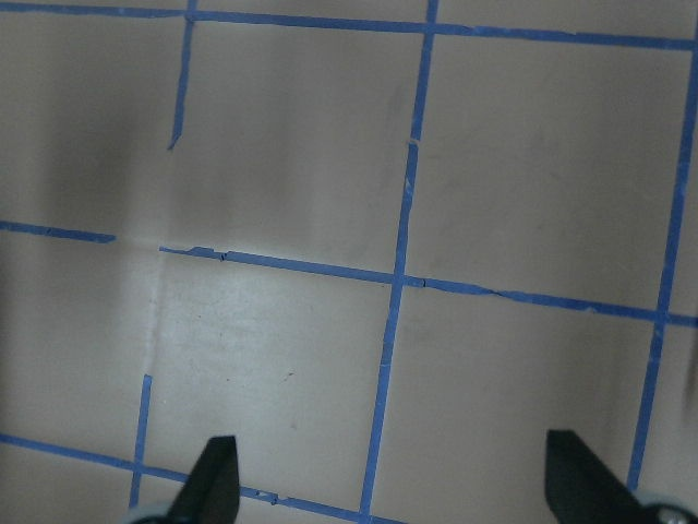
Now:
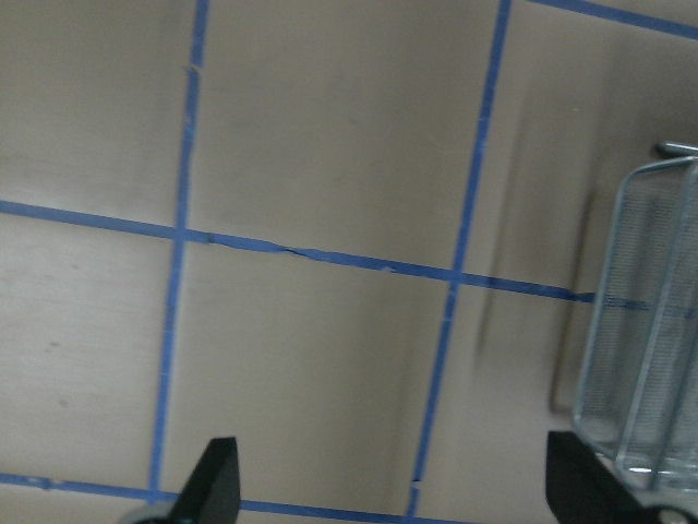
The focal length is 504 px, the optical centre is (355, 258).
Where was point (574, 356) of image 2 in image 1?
out of view
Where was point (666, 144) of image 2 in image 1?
out of view
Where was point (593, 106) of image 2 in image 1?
out of view
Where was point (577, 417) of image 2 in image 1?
out of view
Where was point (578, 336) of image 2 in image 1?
out of view
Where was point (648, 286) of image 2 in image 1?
out of view
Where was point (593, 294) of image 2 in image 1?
out of view
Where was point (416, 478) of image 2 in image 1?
out of view
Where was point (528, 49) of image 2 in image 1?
out of view
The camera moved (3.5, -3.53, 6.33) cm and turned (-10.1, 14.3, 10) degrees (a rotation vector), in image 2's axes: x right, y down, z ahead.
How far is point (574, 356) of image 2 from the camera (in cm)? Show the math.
Same point in image 1: out of view, so can't triangulate
Depth by eye ≈ 46.7 cm
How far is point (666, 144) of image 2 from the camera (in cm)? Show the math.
Same point in image 1: out of view, so can't triangulate
Depth by eye ≈ 44.3 cm
